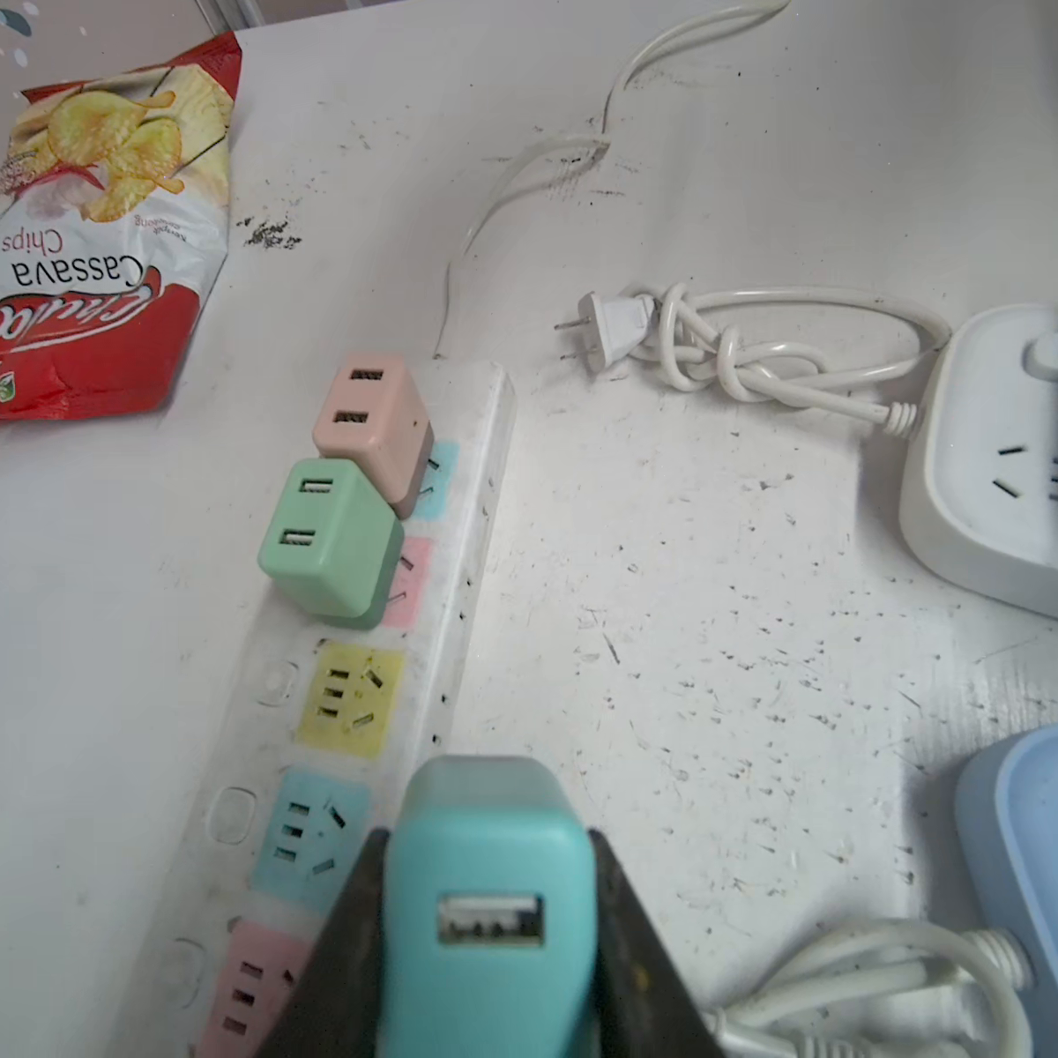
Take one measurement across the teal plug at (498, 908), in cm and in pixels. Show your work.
Real size ~ 2.5 cm
Edge pixels: (383, 906), (596, 910)
Size in the image = sqrt((596 - 383)**2 + (910 - 906)**2) = 213 px
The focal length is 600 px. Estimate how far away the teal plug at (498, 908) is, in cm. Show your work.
Depth = focal length * real size / size in the image = 600 * 2.5 / 213 = 7.0 cm
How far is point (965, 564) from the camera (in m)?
0.189
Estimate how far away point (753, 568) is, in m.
0.222
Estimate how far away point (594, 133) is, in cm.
36.4
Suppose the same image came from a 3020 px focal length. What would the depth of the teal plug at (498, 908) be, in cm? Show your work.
Depth = focal length * real size / size in the image = 3020 * 2.5 / 213 = 35.4 cm
